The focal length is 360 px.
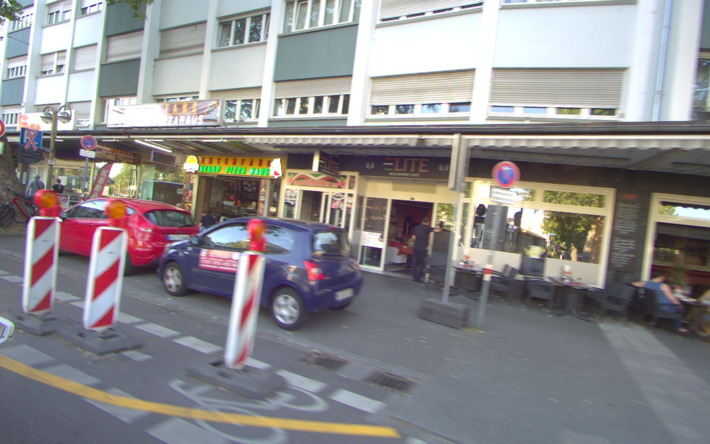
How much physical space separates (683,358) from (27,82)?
2996 cm

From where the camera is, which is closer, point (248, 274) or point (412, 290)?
point (248, 274)

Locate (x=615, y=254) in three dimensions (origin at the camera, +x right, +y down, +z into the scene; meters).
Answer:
(6.20, 0.52, 8.73)

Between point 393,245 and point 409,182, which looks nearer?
point 409,182

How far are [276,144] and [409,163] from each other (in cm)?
375

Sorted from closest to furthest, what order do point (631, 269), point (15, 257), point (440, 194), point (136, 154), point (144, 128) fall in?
point (15, 257) → point (631, 269) → point (440, 194) → point (144, 128) → point (136, 154)

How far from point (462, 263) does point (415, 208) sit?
7.64 metres

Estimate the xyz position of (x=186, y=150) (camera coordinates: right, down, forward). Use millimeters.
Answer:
(-6689, -3081, 14323)

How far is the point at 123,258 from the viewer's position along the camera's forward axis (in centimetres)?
400

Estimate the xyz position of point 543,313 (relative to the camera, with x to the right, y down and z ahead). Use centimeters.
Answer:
(419, 177, 817)

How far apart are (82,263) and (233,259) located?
4766 millimetres

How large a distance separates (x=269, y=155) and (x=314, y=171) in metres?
3.38

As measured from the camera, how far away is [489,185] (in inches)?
374

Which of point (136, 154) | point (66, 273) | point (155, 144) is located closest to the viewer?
point (66, 273)

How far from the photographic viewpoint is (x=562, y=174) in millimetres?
9055

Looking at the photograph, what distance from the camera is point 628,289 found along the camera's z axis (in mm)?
7887

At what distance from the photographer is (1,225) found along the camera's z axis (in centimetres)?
1043

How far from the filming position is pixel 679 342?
276 inches

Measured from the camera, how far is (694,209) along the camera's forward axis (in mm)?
8840

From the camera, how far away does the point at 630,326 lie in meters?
7.95

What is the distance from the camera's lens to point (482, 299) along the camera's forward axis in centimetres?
885

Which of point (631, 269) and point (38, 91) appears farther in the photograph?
point (38, 91)

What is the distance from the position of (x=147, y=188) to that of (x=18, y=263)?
970 centimetres
